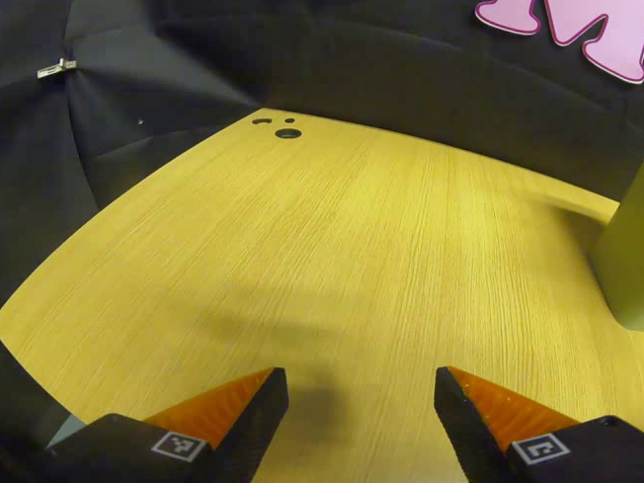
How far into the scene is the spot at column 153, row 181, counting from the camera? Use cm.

The spot at column 153, row 181 sits 44 centimeters from the camera.

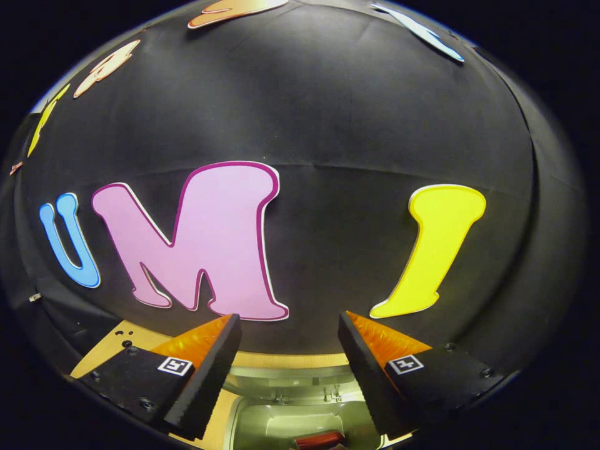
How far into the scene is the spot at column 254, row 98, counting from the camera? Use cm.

The spot at column 254, row 98 sits 19 centimeters from the camera.

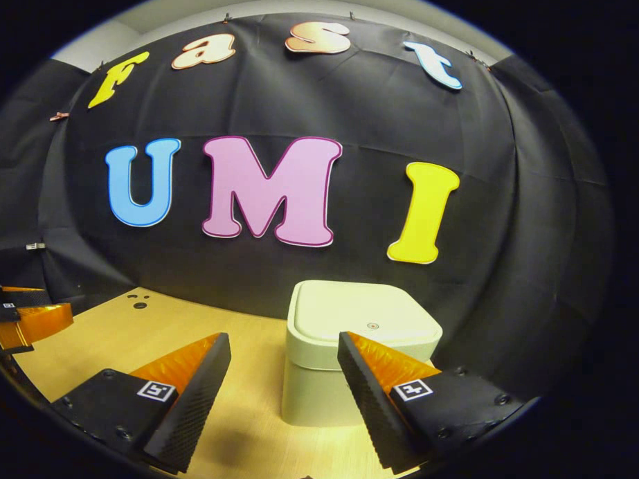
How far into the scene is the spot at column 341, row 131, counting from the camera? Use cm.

The spot at column 341, row 131 sits 48 centimeters from the camera.

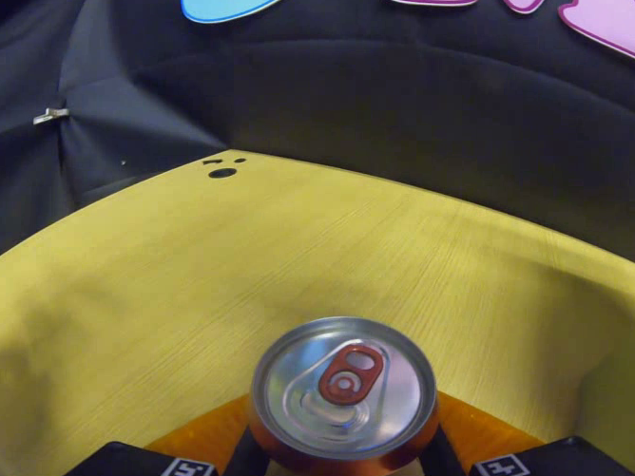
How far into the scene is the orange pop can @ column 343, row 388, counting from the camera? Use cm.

The orange pop can @ column 343, row 388 sits 9 centimeters from the camera.

